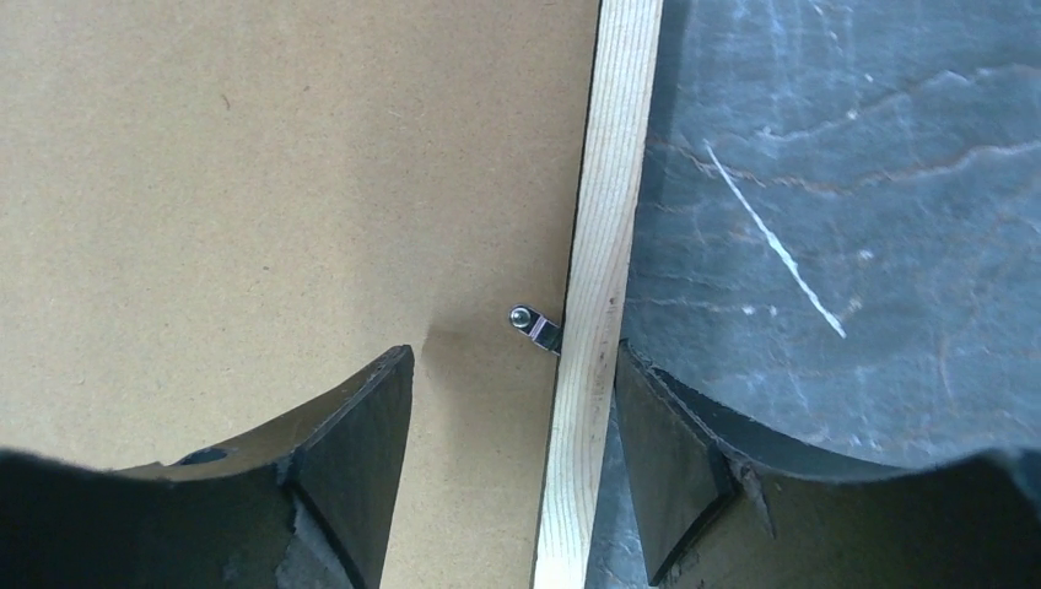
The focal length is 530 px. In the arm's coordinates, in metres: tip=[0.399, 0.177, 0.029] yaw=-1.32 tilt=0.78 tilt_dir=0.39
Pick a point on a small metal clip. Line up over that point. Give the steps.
Small metal clip: pixel (529, 322)
Going straight down, the gripper lands at: (521, 342)
Gap right in the image: about 0.003 m
Gap up in the image: about 0.008 m
Image right, in the arm's axes = (cos(yaw), sin(yaw)) = (cos(-1.32), sin(-1.32)) = (0.248, -0.969)
Image up, in the arm's axes = (-sin(yaw), cos(yaw)) = (0.969, 0.248)
Move = gap right * image right + gap up * image up = 0.003 * (0.248, -0.969) + 0.008 * (0.969, 0.248) = (0.008, -0.001) m
Goal = tip + move = (0.399, 0.177) + (0.008, -0.001) = (0.407, 0.176) m
Length of the move = sqrt(0.008^2 + (-0.001)^2) = 0.008 m
Already lined up (within 0.02 m)? 0.008 < 0.02, so yes
